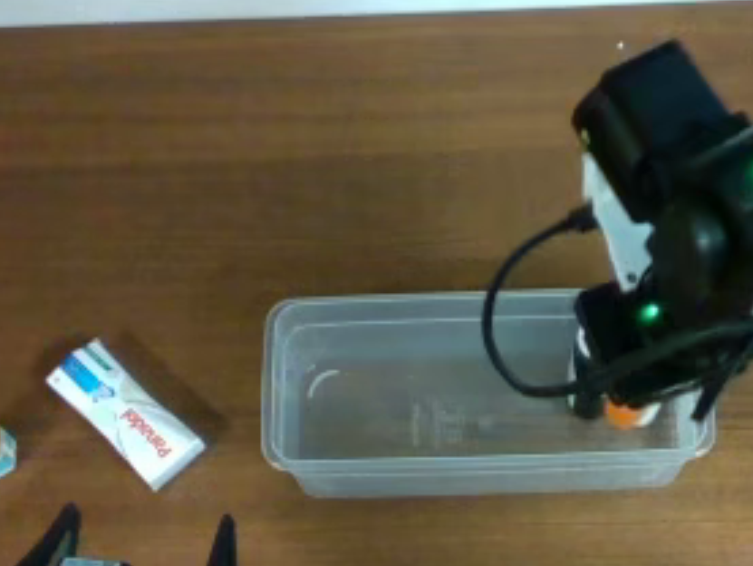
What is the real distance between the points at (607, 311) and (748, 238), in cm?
18.5
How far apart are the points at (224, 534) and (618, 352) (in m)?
0.265
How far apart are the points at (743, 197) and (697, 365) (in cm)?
18.1
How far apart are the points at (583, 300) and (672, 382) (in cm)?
6.4
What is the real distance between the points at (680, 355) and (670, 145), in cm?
12.6
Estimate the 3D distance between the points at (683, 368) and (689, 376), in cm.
0.5
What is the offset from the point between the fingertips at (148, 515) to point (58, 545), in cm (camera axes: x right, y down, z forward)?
-5.0, 1.6, -1.5
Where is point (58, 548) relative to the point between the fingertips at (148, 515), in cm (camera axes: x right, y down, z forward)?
-5.0, 1.8, -1.4
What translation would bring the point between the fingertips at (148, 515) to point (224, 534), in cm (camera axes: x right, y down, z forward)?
5.1, 0.9, -2.0
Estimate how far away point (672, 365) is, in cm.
65.2
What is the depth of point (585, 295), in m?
0.659
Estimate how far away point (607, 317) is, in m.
0.657
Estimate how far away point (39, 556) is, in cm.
73.0
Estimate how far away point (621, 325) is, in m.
0.656
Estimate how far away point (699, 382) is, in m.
0.661
